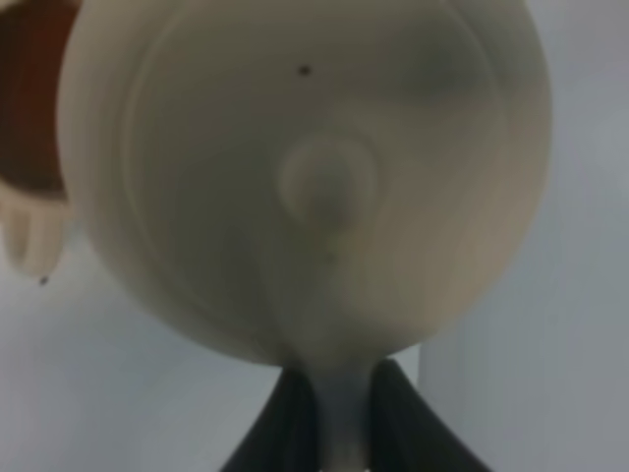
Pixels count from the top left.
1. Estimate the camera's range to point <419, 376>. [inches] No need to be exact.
Approx. 14 in.
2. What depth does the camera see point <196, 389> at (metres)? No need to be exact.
Approx. 0.26 m.
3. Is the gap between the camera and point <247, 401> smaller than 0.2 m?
No.
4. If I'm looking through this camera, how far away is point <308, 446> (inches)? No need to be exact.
Approx. 4 in.
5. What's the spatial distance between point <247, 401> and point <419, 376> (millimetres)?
Approx. 119 mm.
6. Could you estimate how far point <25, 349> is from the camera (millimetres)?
Approx. 205 mm.
